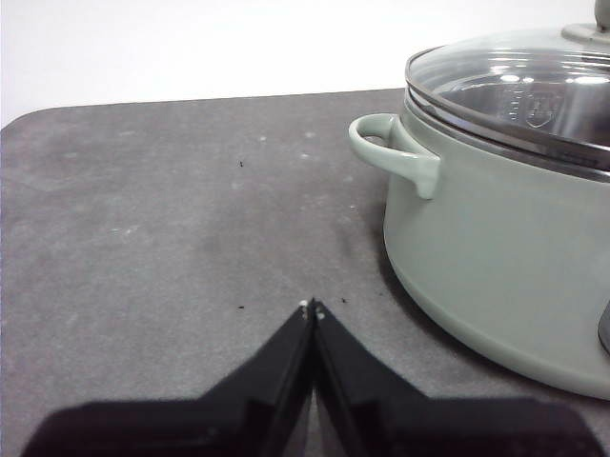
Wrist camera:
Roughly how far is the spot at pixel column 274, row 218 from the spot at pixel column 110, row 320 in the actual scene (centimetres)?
17 cm
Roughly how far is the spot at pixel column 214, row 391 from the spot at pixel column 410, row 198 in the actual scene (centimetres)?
20 cm
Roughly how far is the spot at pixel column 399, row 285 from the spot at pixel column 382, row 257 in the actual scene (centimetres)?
4 cm
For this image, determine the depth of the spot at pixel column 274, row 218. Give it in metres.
0.41 m
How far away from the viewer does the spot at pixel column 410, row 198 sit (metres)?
0.26 m
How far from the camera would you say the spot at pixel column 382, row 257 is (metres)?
0.36 m
